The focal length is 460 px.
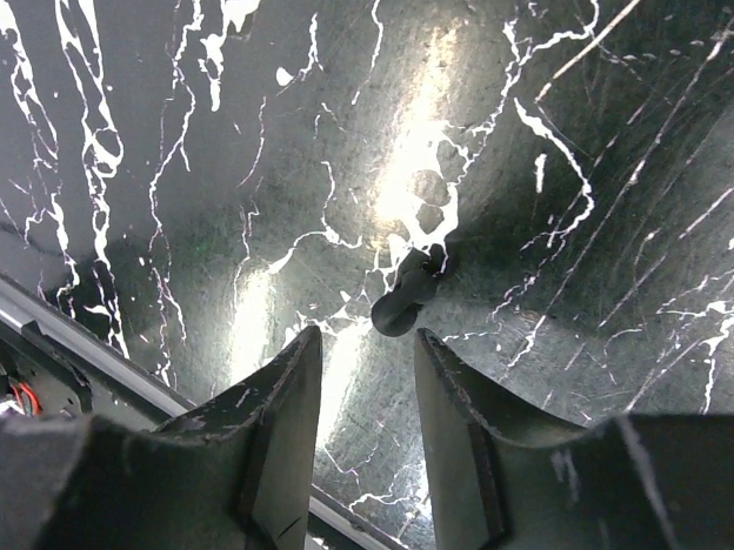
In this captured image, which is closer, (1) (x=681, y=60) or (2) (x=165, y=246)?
(1) (x=681, y=60)

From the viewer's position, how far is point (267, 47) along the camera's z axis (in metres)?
0.156

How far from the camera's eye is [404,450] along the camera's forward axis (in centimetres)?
20.5

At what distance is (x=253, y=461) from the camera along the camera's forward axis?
2.54 inches

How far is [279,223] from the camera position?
0.185 metres

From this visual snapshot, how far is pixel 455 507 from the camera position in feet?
0.244

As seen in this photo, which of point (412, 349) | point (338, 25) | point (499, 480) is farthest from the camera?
point (412, 349)

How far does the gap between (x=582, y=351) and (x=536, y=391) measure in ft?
0.078

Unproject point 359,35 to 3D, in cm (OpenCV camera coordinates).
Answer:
(-0.2, -7.3, 14.0)

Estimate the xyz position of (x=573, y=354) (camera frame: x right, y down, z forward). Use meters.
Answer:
(0.068, 0.026, 0.150)

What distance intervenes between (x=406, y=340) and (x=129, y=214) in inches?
5.90

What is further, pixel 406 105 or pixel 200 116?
pixel 200 116

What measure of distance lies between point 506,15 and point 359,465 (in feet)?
0.644

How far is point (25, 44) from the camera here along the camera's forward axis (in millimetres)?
210

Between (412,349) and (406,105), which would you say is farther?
(412,349)

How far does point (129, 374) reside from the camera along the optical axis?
296 mm

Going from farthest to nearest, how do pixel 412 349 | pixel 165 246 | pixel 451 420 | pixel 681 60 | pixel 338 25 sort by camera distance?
1. pixel 165 246
2. pixel 412 349
3. pixel 338 25
4. pixel 681 60
5. pixel 451 420

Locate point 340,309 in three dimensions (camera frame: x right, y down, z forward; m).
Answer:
(-0.011, 0.014, 0.188)

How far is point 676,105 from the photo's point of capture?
11.2cm

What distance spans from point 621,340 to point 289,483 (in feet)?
0.357

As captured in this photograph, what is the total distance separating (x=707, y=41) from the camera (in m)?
0.104

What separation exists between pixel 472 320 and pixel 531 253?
3.3 cm

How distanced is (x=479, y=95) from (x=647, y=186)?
0.170ft
